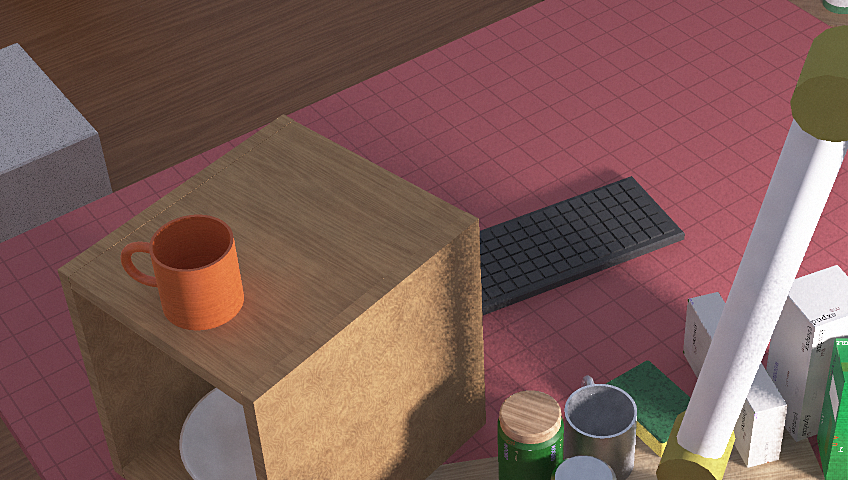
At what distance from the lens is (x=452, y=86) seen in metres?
2.274

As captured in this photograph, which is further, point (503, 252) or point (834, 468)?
point (503, 252)

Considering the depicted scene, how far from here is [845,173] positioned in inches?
82.21

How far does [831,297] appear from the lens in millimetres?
1662

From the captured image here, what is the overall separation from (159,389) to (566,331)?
494 mm

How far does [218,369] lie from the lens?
4.759ft

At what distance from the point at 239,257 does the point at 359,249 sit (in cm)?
12.0

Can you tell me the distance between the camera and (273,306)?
150.8cm

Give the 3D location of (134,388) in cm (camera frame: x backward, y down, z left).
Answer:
(-170.8, 16.1, 31.5)

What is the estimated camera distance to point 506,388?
183.5cm

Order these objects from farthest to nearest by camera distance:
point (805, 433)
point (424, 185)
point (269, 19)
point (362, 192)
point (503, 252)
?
point (269, 19), point (424, 185), point (503, 252), point (805, 433), point (362, 192)

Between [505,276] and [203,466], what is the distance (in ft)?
1.501

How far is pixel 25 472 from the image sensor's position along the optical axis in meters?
2.603

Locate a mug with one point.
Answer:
[196, 288]

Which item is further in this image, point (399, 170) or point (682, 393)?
point (399, 170)

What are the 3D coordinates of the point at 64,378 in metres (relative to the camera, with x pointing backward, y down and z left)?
(-1.882, 0.166, 0.431)

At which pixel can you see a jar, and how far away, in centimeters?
(529, 436), 158.7 centimeters

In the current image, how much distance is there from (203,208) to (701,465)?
22.37 inches

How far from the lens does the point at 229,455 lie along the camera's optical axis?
69.02 inches
